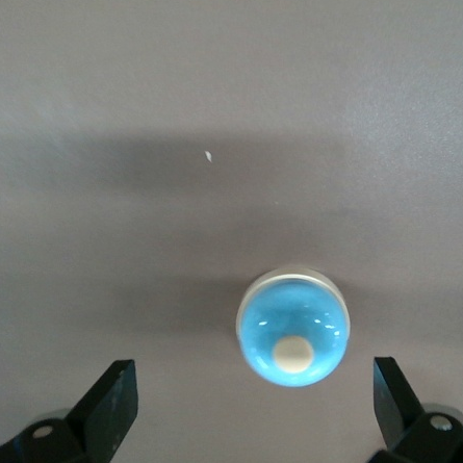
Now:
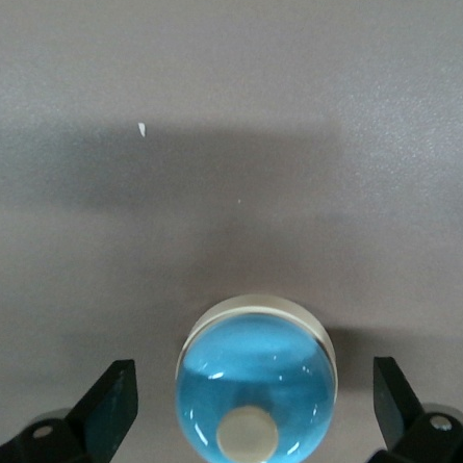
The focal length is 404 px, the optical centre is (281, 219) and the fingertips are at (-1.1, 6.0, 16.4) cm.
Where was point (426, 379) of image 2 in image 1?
[410, 322]
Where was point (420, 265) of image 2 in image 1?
[404, 242]
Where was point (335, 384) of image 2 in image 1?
[346, 324]
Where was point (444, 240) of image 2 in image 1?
[419, 224]
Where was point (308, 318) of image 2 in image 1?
[326, 281]
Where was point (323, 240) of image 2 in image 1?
[335, 227]
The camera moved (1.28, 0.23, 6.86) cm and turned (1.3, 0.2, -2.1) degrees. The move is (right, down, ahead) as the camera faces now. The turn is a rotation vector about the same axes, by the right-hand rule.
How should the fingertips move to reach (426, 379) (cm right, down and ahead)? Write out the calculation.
Match in image 1: (410, 322)
Lens distortion: small
With the camera's turn undone = (410, 322) rotated by (-1.3, -0.2, 2.1) degrees = (405, 336)
Shift in y = 336 − 379 = -43 px
Pixels from centre = 336 − 219 = 117 px
Depth = (focal length × move down − pixels from centre × move ahead) / shift = (404 × 0.23 − 117 × 6.86) / (-43) = (92.92 − 802.62) / (-43) = -709.7 / (-43) = 16.5 cm
Right of the camera = (x − centre x) × depth / focal length = (426 − 281) × 16.5 / 404 = 5.9 cm
Down from the camera = (y − centre y) × depth / focal length = (379 − 219) × 16.5 / 404 = 6.5 cm
From the fingertips = (right, down, depth) − fingertips = (5.9, 6.5, 16.5) − (-1.1, 6.0, 16.4) = (7.0, 0.5, 0.1) cm
Between the fingers? no
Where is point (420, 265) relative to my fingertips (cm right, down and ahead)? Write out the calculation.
Match in image 1: (404, 242)
Lens distortion: small, but the point shifts too little to triangulate reliably
Depth by eye ≈ 15.7 cm
Right of the camera = (x − centre x) × depth / focal length = (420 − 281) × 15.7 / 404 = 5.4 cm
Down from the camera = (y − centre y) × depth / focal length = (265 − 219) × 15.7 / 404 = 1.8 cm
From the fingertips = (right, down, depth) − fingertips = (5.4, 1.8, 15.7) − (-1.1, 6.0, 16.4) = (6.5, -4.2, -0.7) cm
Between the fingers? no
